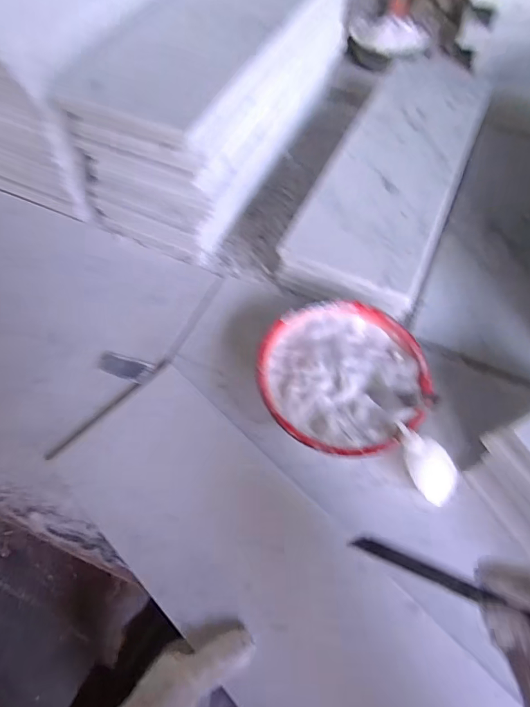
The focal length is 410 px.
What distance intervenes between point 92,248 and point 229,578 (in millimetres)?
423

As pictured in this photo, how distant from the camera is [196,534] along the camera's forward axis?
1.204ft

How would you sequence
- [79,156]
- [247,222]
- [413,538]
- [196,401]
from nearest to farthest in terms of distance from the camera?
1. [413,538]
2. [196,401]
3. [79,156]
4. [247,222]

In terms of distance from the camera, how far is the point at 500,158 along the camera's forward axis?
62.3cm

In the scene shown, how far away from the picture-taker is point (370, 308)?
444 mm

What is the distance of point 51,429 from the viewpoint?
41.0cm

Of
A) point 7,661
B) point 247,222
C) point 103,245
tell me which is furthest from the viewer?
point 7,661

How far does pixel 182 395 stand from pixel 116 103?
29.0 centimetres

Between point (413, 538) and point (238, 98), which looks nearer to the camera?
point (413, 538)

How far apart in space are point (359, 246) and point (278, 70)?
0.789 ft

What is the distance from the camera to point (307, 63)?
58.3 cm

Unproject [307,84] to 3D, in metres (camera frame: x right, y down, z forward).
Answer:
(0.062, -0.398, 0.608)

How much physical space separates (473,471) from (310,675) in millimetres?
233

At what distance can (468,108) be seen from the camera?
2.034 feet

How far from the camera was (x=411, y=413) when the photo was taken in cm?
38.7

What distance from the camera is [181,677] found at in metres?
0.30

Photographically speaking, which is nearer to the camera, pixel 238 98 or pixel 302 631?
pixel 302 631

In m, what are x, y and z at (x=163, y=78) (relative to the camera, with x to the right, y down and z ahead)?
(-0.103, -0.278, 0.415)

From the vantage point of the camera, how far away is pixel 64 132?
18.12 inches

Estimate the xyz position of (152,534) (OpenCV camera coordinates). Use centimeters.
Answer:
(-10.0, 16.2, 36.6)

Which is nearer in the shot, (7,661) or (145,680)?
(145,680)

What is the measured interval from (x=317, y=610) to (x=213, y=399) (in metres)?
0.21

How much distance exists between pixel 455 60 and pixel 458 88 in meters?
0.23
